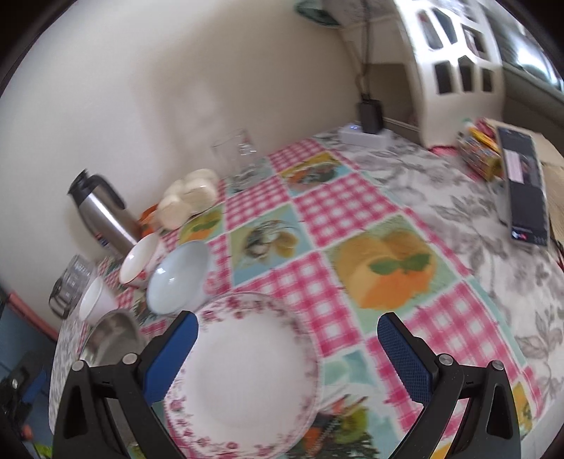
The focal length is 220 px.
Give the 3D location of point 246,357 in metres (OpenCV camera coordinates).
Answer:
(-0.040, 0.111, 0.201)

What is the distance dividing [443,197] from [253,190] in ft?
1.154

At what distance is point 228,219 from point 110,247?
0.365 meters

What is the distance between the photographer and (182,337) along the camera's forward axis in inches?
3.46

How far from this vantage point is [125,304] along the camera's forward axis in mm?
354

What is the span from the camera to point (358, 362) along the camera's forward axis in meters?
0.164

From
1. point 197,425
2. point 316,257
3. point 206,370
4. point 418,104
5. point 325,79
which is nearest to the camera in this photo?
point 197,425

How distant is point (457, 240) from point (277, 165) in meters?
0.397

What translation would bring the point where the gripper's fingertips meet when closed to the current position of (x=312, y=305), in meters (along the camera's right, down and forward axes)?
(0.026, 0.022, 0.090)

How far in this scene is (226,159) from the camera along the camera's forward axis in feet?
1.361

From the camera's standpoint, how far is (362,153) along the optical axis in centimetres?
37.9

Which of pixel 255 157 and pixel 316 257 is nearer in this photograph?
pixel 316 257

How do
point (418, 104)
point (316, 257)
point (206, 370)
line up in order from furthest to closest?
point (418, 104)
point (316, 257)
point (206, 370)

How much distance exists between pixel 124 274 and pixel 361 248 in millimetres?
396

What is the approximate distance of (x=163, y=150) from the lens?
1.588ft

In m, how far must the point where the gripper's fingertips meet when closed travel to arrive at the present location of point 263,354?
0.098

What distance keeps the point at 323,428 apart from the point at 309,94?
2.178 feet

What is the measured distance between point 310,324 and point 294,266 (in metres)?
0.079

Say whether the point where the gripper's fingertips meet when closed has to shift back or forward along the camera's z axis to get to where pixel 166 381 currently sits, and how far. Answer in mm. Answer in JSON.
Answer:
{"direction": "back", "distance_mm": 63}

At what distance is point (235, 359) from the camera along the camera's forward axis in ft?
0.667

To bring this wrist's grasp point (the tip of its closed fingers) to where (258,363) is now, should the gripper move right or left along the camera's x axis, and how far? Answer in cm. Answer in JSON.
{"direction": "left", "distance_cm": 2.8}

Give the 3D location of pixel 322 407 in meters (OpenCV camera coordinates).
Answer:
(0.031, 0.135, 0.147)

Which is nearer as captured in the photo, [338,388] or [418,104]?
[338,388]

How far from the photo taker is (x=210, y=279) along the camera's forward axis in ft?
0.776

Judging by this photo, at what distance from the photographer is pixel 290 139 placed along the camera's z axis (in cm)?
55.2

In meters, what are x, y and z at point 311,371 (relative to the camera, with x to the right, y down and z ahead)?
(0.021, 0.102, 0.160)

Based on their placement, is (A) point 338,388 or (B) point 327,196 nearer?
(A) point 338,388
